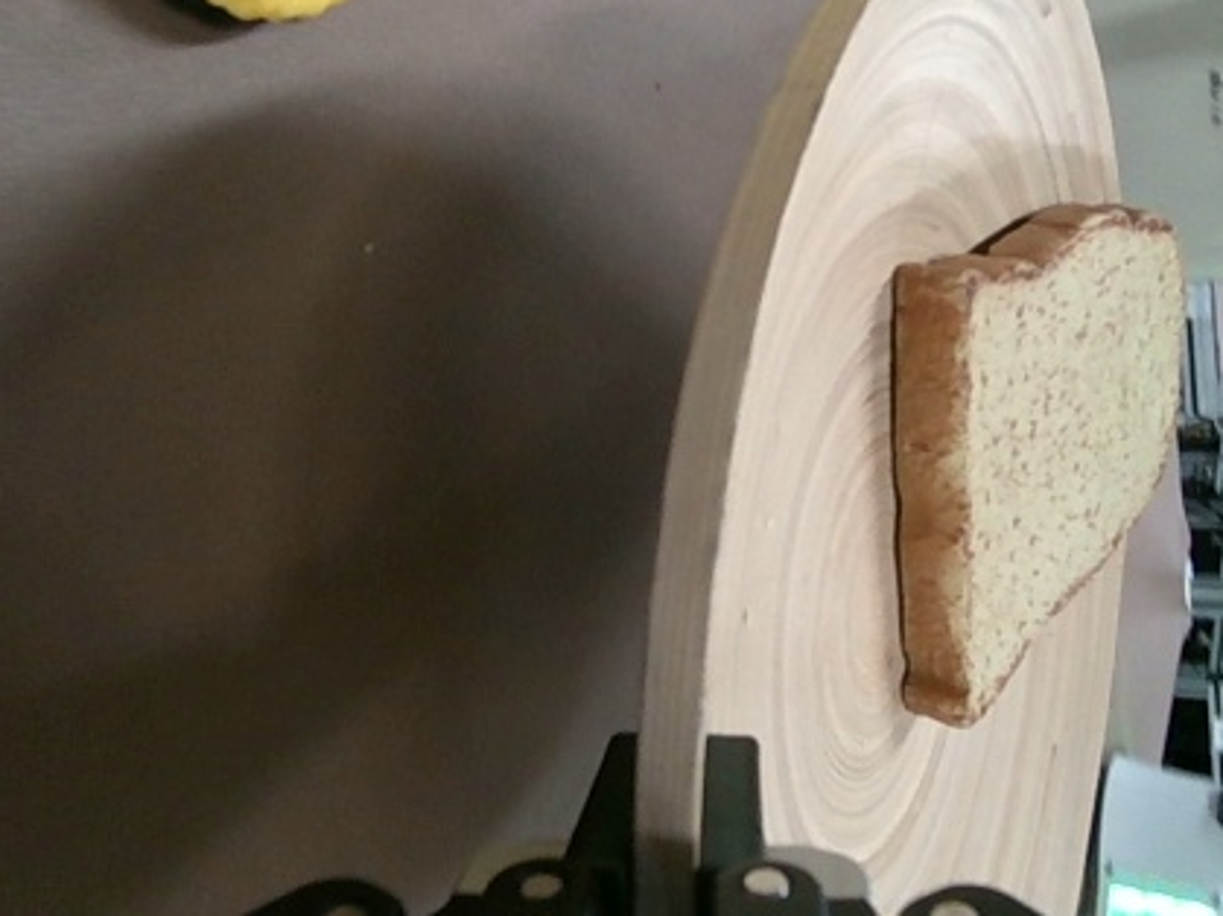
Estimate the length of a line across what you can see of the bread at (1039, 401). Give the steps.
Real size ≈ 10.6 cm
Edge pixels: (1039, 214), (1039, 634)
Size in the image = 634 - 214 = 420 px
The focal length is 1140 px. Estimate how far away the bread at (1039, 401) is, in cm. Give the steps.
Depth = focal length * real size / size in the image = 1140 * 10.6 / 420 = 28.8 cm
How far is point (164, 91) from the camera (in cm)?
19.1
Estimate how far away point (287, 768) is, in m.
0.211
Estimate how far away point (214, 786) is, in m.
0.197
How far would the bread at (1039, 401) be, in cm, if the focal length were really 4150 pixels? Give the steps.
Depth = focal length * real size / size in the image = 4150 * 10.6 / 420 = 104.7 cm
